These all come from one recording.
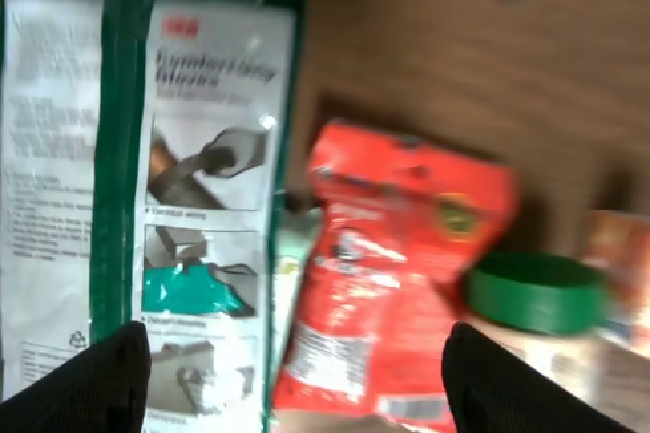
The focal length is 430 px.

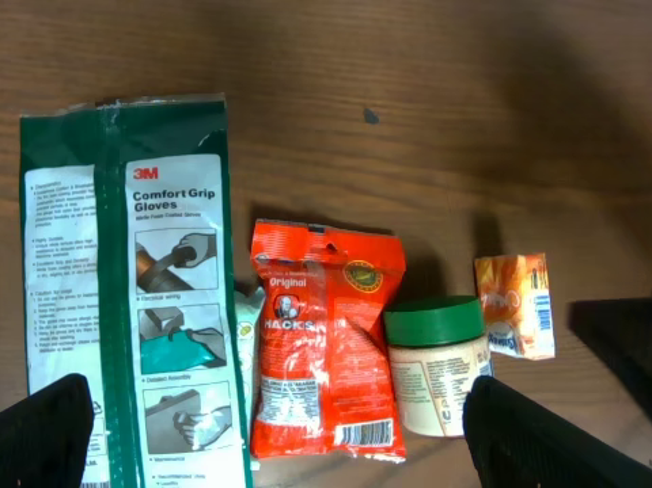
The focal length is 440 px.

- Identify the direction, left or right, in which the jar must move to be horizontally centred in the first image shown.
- left
